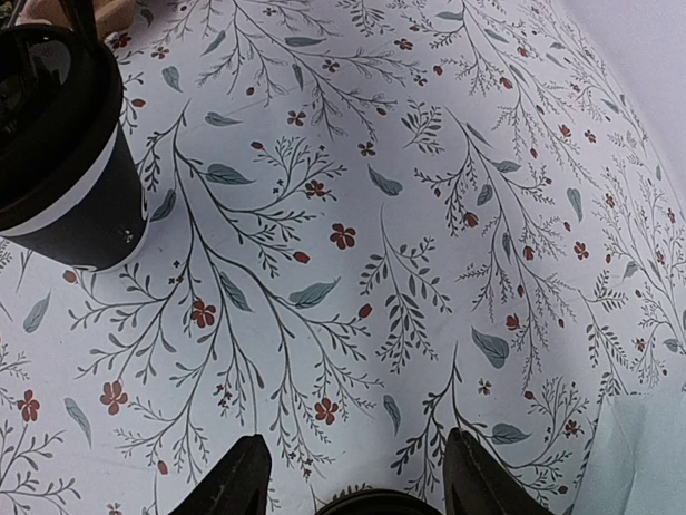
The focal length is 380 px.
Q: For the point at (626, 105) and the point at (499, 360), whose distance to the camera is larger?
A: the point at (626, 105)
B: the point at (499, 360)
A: A
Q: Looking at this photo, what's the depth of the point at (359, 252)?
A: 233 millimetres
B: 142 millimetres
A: A
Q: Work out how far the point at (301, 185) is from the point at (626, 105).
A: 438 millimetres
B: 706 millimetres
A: A
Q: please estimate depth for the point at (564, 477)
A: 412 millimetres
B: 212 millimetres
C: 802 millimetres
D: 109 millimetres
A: B
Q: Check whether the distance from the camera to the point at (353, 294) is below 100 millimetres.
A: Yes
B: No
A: B
